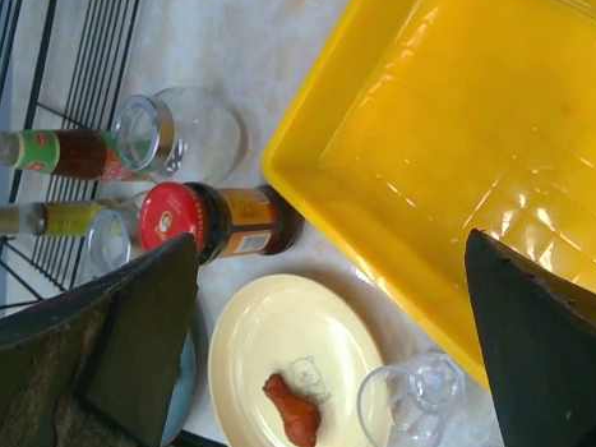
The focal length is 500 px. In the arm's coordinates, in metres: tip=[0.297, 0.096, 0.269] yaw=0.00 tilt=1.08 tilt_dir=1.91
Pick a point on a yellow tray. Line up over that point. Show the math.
Yellow tray: at (497, 87)
Spot straight below the gripper: (522, 234)
Gap right in the image ~ -0.014 m
Gap up in the image ~ 0.110 m
Image right, in the arm's axes = (cos(yaw), sin(yaw)) = (cos(0.00), sin(0.00)) = (1.000, 0.000)
Image up, in the arm's axes = (-sin(yaw), cos(yaw)) = (0.000, 1.000)
Move = gap right * image right + gap up * image up = -0.014 * (1.000, 0.000) + 0.110 * (0.000, 1.000) = (-0.014, 0.110) m
Goal = tip + move = (0.297, 0.096) + (-0.014, 0.110) = (0.283, 0.206) m
Length of the move = sqrt((-0.014)**2 + 0.110**2) = 0.111 m
Lined up already (within 0.02 m)? 0.111 >= 0.02, so no
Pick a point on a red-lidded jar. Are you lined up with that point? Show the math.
Red-lidded jar: at (231, 221)
Spot straight below the gripper: (522, 234)
Gap right in the image ~ -0.197 m
Gap up in the image ~ 0.009 m
Image right, in the arm's axes = (cos(yaw), sin(yaw)) = (cos(0.00), sin(0.00)) = (1.000, 0.000)
Image up, in the arm's axes = (-sin(yaw), cos(yaw)) = (0.000, 1.000)
Move = gap right * image right + gap up * image up = -0.197 * (1.000, 0.000) + 0.009 * (0.000, 1.000) = (-0.197, 0.009) m
Goal = tip + move = (0.297, 0.096) + (-0.197, 0.009) = (0.100, 0.105) m
Length of the move = sqrt((-0.197)**2 + 0.009**2) = 0.197 m
Lined up (within 0.02 m)? 0.197 >= 0.02, so no
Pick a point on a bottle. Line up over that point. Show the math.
Bottle: at (78, 153)
Spot straight below the gripper: (522, 234)
Gap right in the image ~ -0.389 m
Gap up in the image ~ 0.074 m
Image right, in the arm's axes = (cos(yaw), sin(yaw)) = (cos(0.00), sin(0.00)) = (1.000, 0.000)
Image up, in the arm's axes = (-sin(yaw), cos(yaw)) = (0.000, 1.000)
Move = gap right * image right + gap up * image up = -0.389 * (1.000, 0.000) + 0.074 * (0.000, 1.000) = (-0.389, 0.074) m
Goal = tip + move = (0.297, 0.096) + (-0.389, 0.074) = (-0.092, 0.170) m
Length of the move = sqrt((-0.389)**2 + 0.074**2) = 0.396 m
Lined up already (within 0.02 m)? 0.396 >= 0.02, so no
